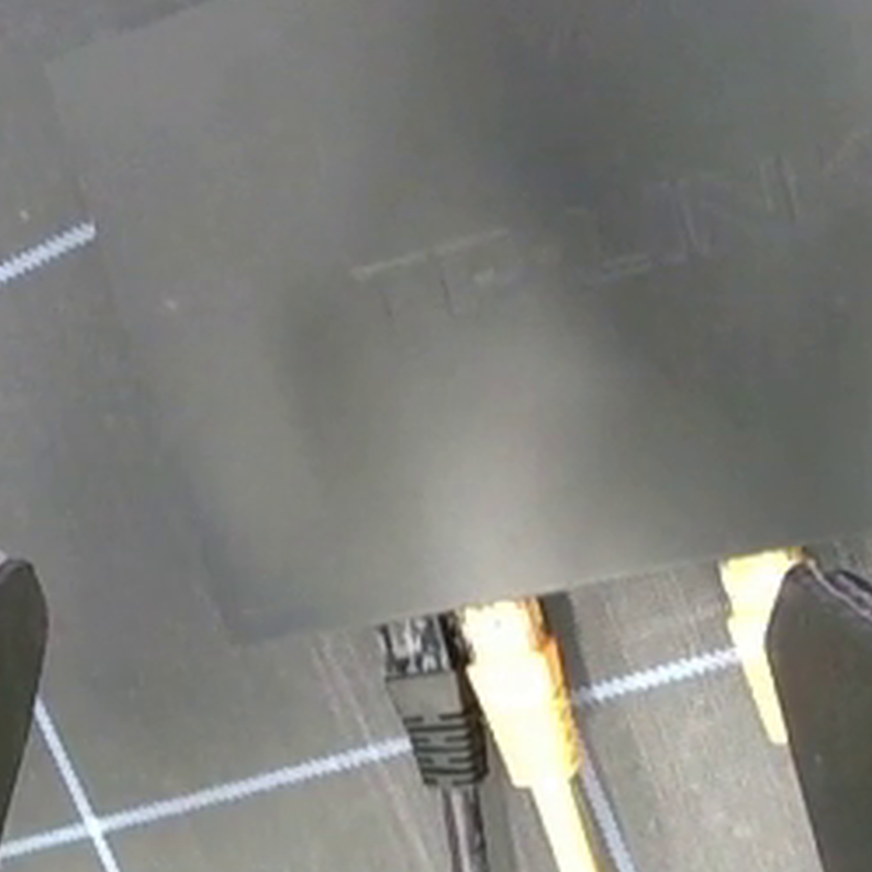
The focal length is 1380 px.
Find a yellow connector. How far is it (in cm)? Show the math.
Location: (513, 646)
Opposite edges: (498, 604), (542, 781)
Size in the image = √((542 - 498)² + (781 - 604)²) = 182 px
Real size ≈ 3.1 cm
Distance = focal length · real size / size in the image = 1380 · 3.1 / 182 = 23.5 cm
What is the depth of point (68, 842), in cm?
28.2
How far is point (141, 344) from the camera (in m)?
0.22
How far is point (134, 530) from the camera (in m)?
0.26
